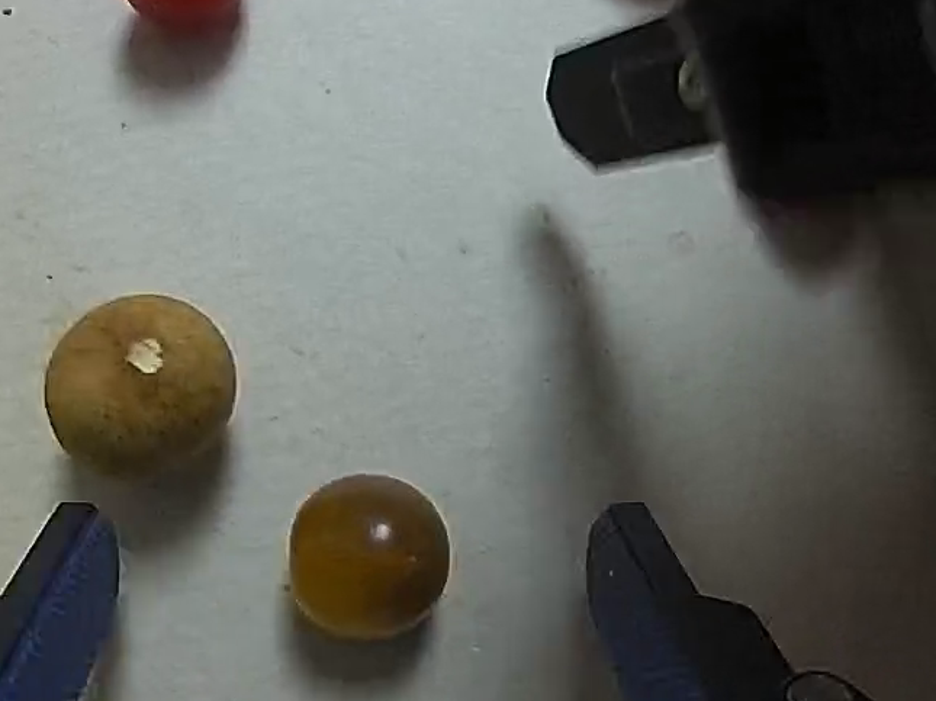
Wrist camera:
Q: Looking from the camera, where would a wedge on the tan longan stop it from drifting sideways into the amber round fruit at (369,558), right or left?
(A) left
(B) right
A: (B)
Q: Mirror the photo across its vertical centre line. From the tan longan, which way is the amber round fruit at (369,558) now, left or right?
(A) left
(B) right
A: (A)
